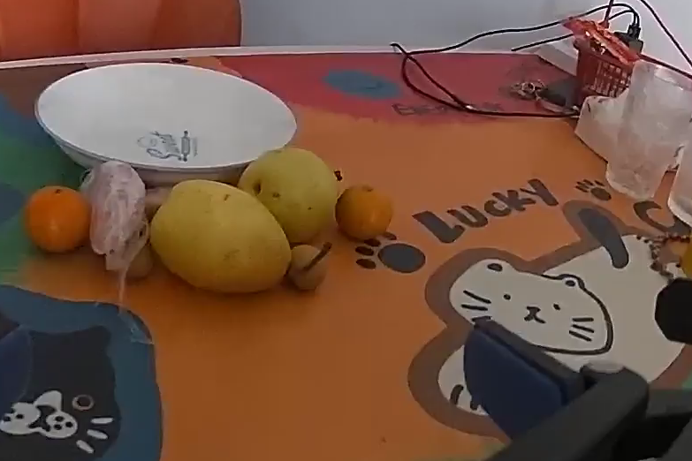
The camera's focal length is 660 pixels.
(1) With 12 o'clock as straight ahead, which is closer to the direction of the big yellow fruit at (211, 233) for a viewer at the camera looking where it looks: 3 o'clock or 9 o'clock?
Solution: 9 o'clock
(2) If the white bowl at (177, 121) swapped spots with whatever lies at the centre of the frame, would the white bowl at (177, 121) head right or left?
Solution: right
